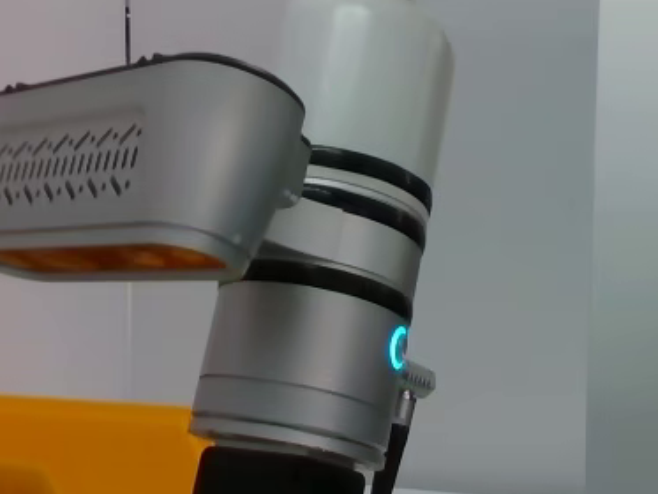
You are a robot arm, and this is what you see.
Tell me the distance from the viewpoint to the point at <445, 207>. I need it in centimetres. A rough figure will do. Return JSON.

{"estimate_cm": 87}

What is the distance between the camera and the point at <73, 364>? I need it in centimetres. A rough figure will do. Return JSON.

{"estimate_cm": 88}

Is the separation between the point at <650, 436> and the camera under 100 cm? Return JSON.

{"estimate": false}

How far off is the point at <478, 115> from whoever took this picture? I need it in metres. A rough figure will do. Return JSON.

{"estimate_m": 0.86}

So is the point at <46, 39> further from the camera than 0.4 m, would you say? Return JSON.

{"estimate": true}

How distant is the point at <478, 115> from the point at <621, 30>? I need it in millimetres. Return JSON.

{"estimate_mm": 1795}

